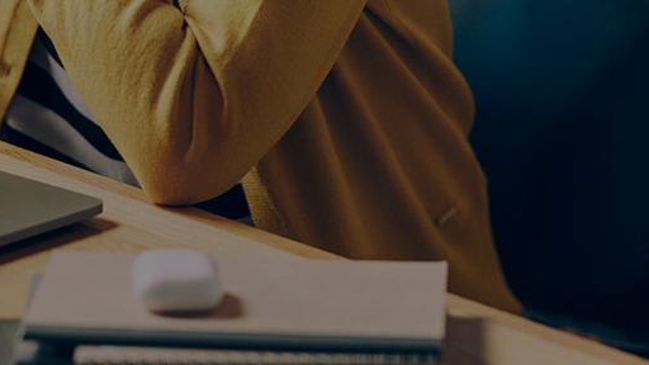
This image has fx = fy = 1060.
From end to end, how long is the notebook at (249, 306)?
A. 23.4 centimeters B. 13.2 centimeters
A
